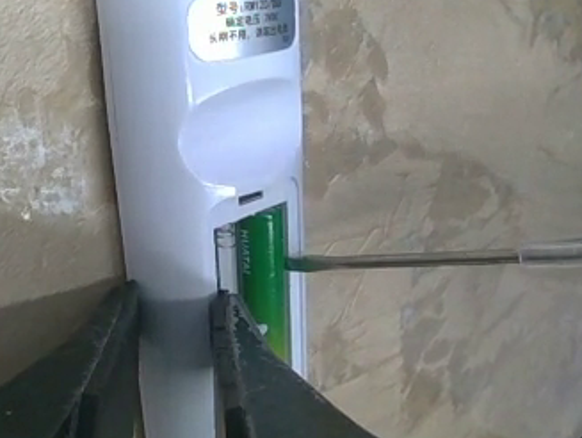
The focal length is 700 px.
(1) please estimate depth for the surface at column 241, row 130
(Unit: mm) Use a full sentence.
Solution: The estimated depth of the surface at column 241, row 130 from the camera is 135 mm.
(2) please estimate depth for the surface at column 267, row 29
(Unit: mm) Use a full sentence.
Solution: The estimated depth of the surface at column 267, row 29 from the camera is 133 mm.
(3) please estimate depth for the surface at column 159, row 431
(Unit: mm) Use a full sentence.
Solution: The estimated depth of the surface at column 159, row 431 from the camera is 155 mm.
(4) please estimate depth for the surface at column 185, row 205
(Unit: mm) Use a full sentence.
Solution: The estimated depth of the surface at column 185, row 205 from the camera is 134 mm.
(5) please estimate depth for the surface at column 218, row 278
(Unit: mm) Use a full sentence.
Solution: The estimated depth of the surface at column 218, row 278 from the camera is 144 mm.
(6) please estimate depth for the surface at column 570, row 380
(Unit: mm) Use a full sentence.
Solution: The estimated depth of the surface at column 570, row 380 from the camera is 395 mm.
